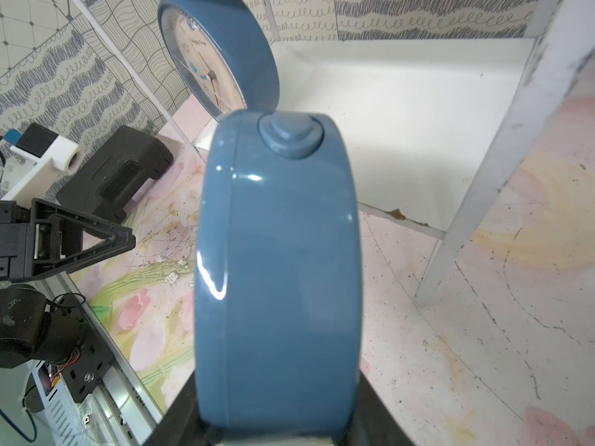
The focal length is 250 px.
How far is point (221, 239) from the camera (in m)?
0.056
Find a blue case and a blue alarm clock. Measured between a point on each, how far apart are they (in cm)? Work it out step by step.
Blue case: pixel (278, 256), depth: about 5.6 cm
Blue alarm clock: pixel (213, 38), depth: about 18.1 cm
Gap across the image: about 13.7 cm
Depth gap = 18.1 - 5.6 = 12.5 cm
Distance = sqrt(gap across the image^2 + depth gap^2) = sqrt(13.7^2 + 12.5^2) = 18.5 cm
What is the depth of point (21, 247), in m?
0.205
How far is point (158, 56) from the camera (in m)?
0.670
